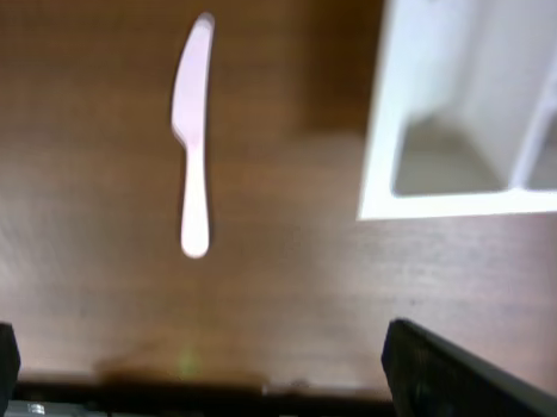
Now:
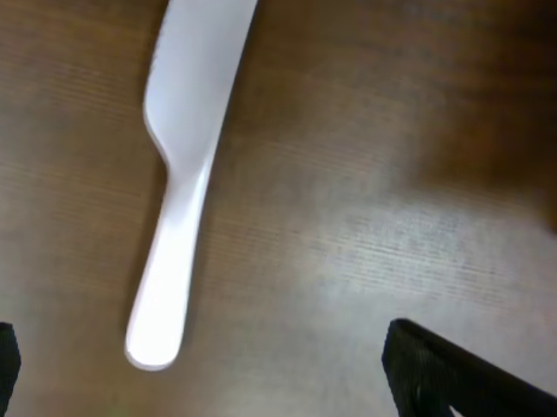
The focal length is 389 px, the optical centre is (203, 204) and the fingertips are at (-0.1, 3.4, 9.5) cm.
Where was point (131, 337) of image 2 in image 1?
[184, 238]
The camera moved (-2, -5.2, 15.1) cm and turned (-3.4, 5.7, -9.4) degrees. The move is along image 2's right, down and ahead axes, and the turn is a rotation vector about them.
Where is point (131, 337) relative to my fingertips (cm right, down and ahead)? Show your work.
Same point in image 1: (184, 238)
Lens distortion: small
Corrected for the turn = (184, 238) rotated by (3.4, -5.7, 9.4) degrees = (142, 208)
Disparity in y = 208 - 337 = -129 px
Pixels from centre = 208 - 204 = 4 px
Depth = (focal length * move down - pixels from centre * move ahead) / disparity = (389 * (-5.2) - 4 * 15.1) / (-129) = (-2022.8 - 60.4) / (-129) = -2083.2 / (-129) = 16.1 cm
Right of the camera = (x - centre x) * depth / focal length = (131 - 203) * 16.1 / 389 = -3.0 cm
Down from the camera = (y - centre y) * depth / focal length = (337 - 204) * 16.1 / 389 = 5.5 cm
From the fingertips = (right, down, depth) - fingertips = (-3.0, 5.5, 16.1) - (-0.1, 3.4, 9.5) = (-2.9, 2.1, 6.6) cm
Between the fingers? no
